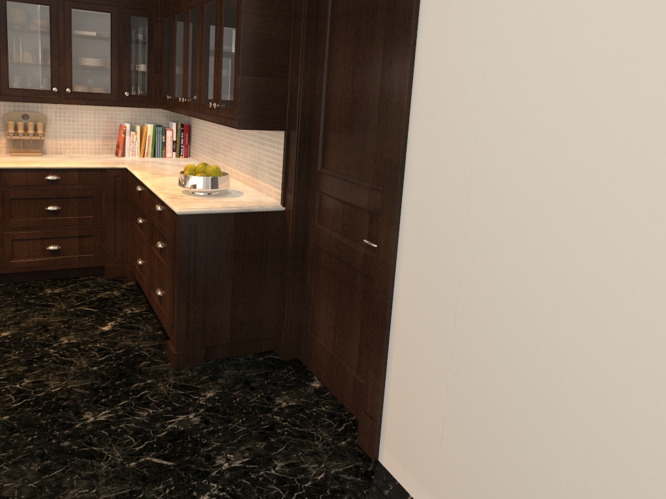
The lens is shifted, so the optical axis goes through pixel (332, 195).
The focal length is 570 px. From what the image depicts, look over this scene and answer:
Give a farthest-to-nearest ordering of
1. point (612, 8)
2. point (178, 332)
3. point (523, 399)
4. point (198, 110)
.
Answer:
point (198, 110), point (178, 332), point (523, 399), point (612, 8)

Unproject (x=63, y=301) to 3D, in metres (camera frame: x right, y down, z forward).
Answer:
(-1.90, 0.75, 4.04)

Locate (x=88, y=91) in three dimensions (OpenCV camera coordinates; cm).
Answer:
(-194, -83, 456)

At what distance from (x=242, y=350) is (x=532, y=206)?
2.22 m

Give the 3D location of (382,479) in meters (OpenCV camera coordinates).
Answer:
(0.21, 1.19, 2.39)

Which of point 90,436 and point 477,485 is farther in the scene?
point 90,436

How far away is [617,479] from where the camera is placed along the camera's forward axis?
149cm

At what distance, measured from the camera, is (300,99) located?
3.13 metres

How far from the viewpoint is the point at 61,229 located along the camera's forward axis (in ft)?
14.3

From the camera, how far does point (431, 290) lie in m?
2.16

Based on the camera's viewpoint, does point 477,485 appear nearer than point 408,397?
Yes

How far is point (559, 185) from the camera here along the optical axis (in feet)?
5.35

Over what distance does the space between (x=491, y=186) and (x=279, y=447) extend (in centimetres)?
154

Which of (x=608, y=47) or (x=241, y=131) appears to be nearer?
(x=608, y=47)

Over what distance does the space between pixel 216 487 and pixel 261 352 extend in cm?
121

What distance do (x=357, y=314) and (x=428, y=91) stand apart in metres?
1.21

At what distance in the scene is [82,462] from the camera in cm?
237

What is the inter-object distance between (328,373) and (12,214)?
2.70m

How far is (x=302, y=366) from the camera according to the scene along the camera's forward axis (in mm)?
3331

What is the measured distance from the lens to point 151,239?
378cm

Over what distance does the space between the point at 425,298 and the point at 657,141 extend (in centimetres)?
106

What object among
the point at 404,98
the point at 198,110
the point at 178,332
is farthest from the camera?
the point at 198,110

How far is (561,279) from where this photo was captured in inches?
64.2
